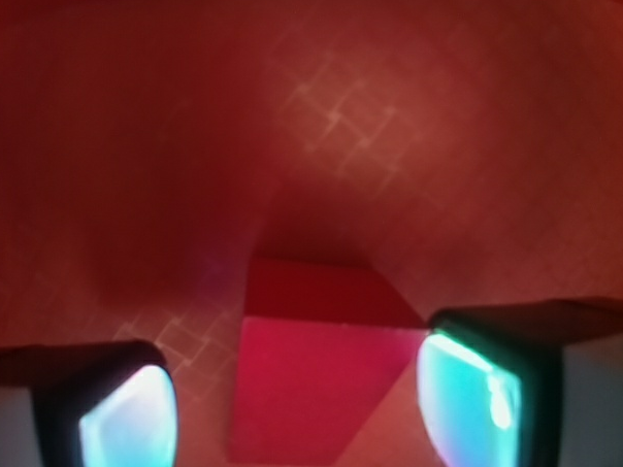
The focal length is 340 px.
i need the depth for the point at (326, 188) -> 0.092 meters
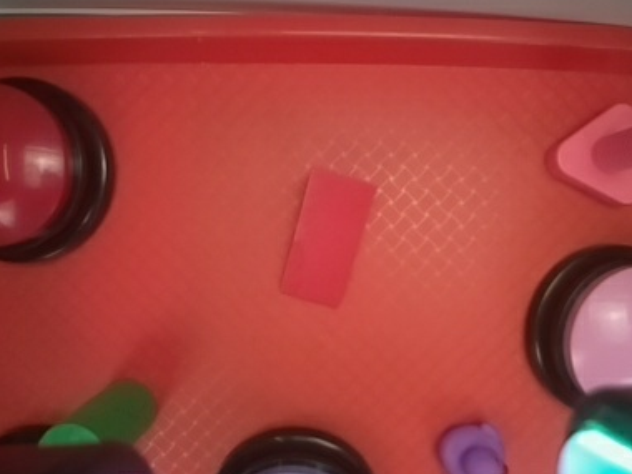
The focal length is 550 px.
i need the depth for the point at (622, 268) -> 0.233 meters
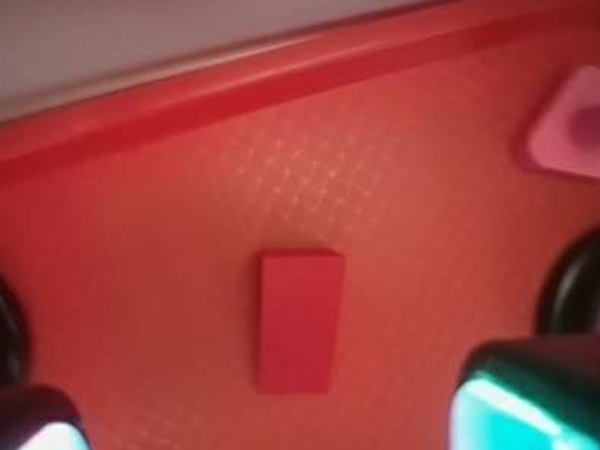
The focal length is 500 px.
i need the depth for the point at (306, 227) -> 0.196 meters
